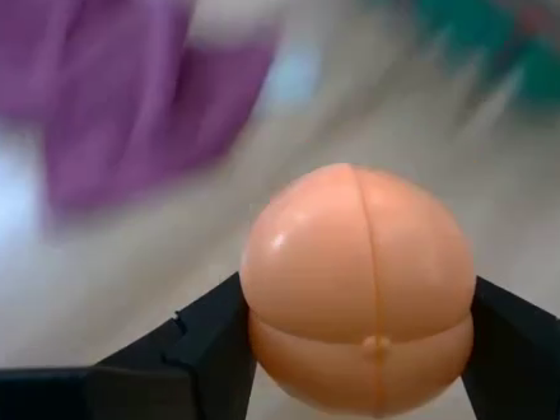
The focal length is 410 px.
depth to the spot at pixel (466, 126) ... 0.240 m
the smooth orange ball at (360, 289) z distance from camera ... 0.072 m
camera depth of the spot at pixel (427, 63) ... 0.260 m
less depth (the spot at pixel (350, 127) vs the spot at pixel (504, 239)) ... the spot at pixel (504, 239)
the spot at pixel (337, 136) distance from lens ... 0.256 m
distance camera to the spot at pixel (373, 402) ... 0.073 m
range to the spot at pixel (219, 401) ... 0.072 m
